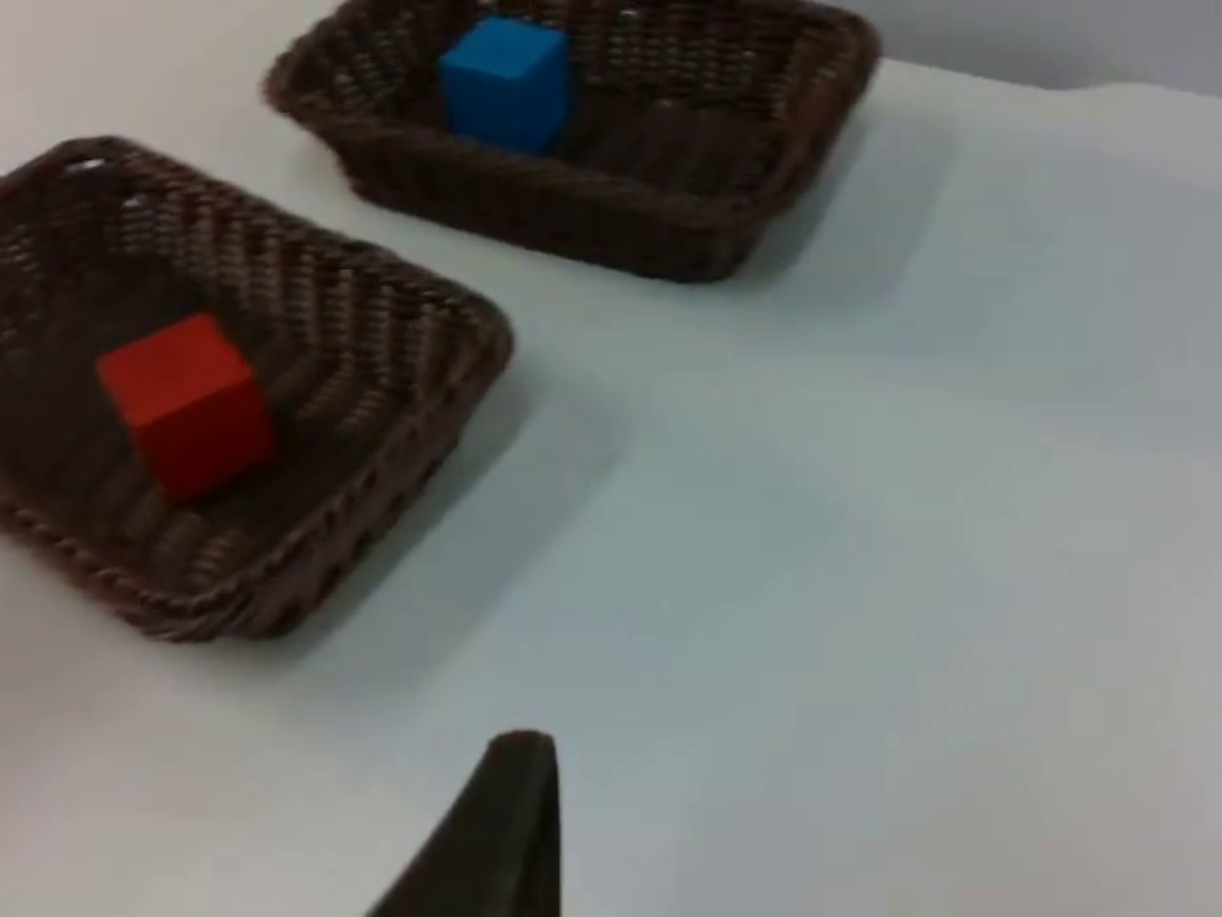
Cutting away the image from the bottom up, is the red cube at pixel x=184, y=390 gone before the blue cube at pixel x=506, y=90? yes
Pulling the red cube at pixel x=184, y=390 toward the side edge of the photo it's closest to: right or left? left
